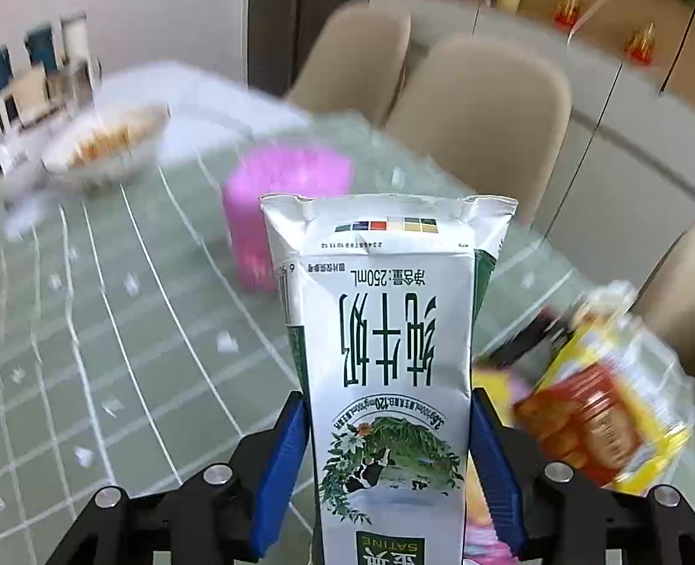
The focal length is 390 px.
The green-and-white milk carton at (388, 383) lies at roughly 0.110 m from the camera.
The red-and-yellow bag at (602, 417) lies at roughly 0.181 m from the camera.
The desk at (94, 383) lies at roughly 0.231 m from the camera.
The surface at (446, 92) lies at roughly 0.811 m from the camera.
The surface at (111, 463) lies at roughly 0.195 m from the camera.
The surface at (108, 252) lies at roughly 0.322 m from the camera.
